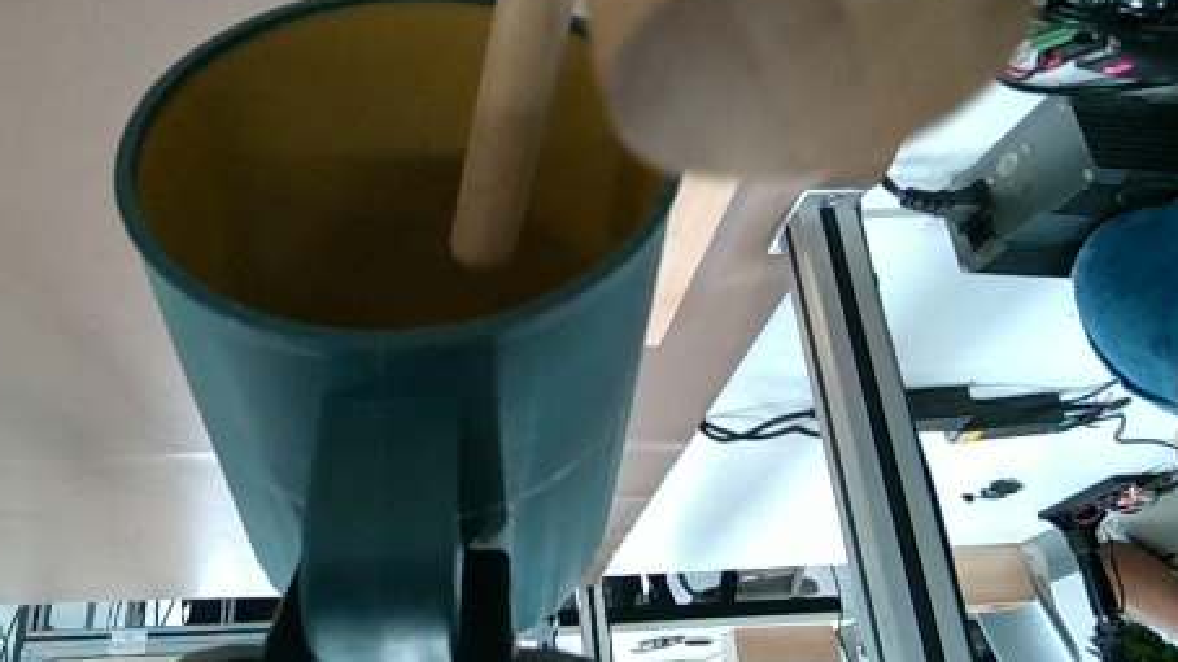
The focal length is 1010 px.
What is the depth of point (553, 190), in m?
0.172
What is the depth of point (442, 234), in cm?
19.1
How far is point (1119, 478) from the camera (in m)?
1.308
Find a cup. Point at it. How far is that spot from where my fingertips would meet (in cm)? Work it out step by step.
Where the fingertips would meet: at (401, 643), depth ≈ 16.4 cm
Cup: at (413, 408), depth ≈ 12.0 cm
Forward = object depth - fingertip depth = 12.0 - 16.4 = -4.4 cm
Right of the fingertips ≈ 0.4 cm
Down from the fingertips ≈ -4.5 cm
Distance = sqrt(forward^2 + right^2 + down^2) = sqrt((-4.4)^2 + 0.4^2 + (-4.5)^2) = 6.3 cm
